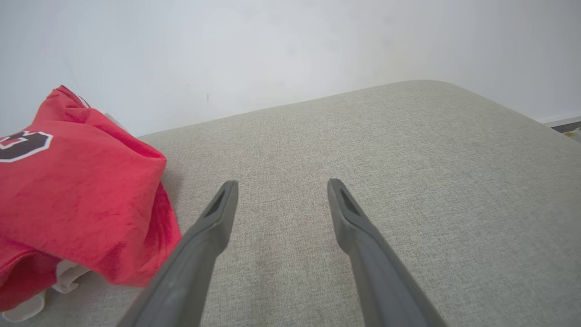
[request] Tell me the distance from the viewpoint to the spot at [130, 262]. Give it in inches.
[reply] Around 5.3 inches.
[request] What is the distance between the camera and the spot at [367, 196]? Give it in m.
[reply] The depth is 0.187 meters.
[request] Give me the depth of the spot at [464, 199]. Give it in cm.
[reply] 17.2 centimeters, roughly.
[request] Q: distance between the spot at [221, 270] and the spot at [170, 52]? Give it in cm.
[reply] It comes to 50.8 centimeters.
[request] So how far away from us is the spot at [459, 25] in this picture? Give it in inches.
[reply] Approximately 18.9 inches.
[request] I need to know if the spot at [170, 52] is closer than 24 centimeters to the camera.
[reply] nope
